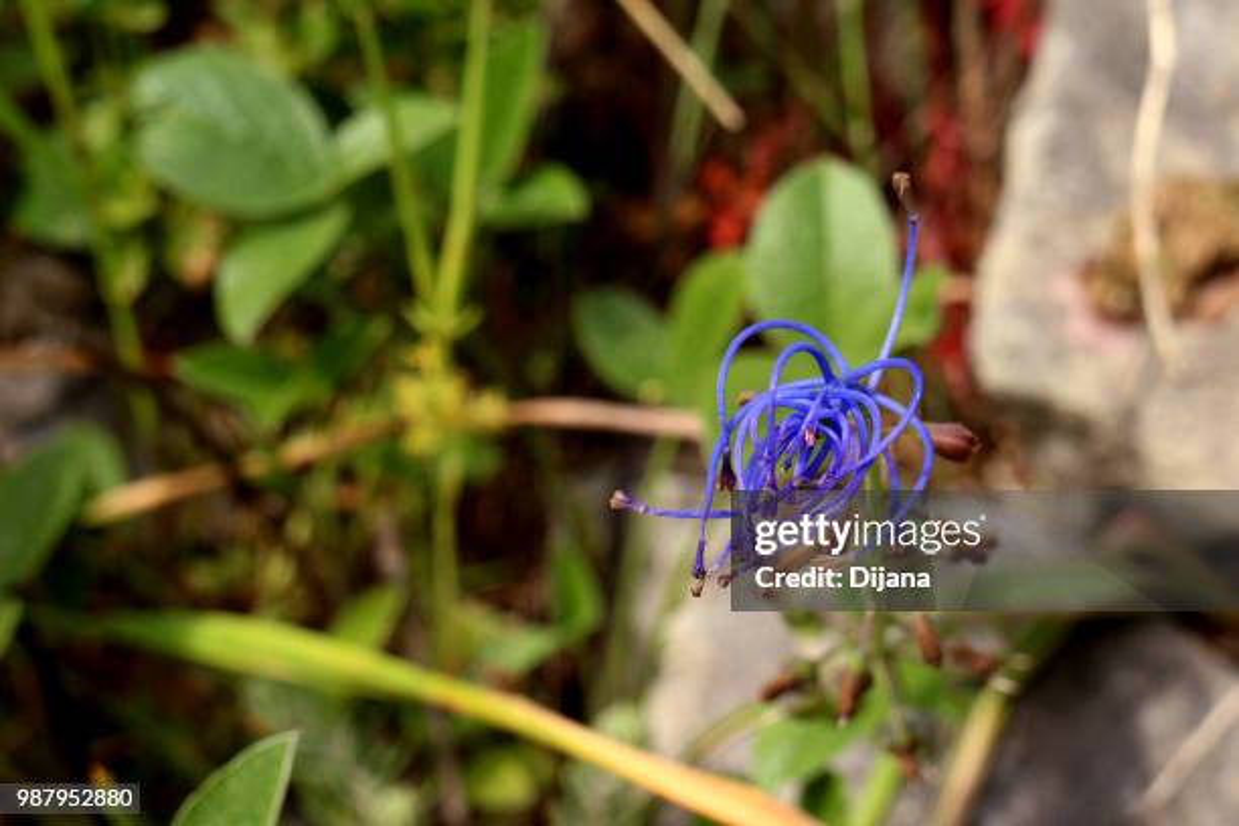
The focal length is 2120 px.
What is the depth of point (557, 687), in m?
0.45
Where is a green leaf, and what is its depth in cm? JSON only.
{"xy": [827, 256], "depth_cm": 36.8}
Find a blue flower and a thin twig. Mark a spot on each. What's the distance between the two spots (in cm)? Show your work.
Blue flower: pixel (810, 428), depth ≈ 29.3 cm
Thin twig: pixel (367, 434), depth ≈ 42.9 cm
Gap across the image ≈ 7.8 cm
Depth gap = 42.9 - 29.3 = 13.6 cm
Straight-line distance = √(gap across the image² + depth gap²) = √(7.8² + 13.6²) = 15.7 cm
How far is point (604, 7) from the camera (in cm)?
49.5
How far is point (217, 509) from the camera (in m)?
0.47
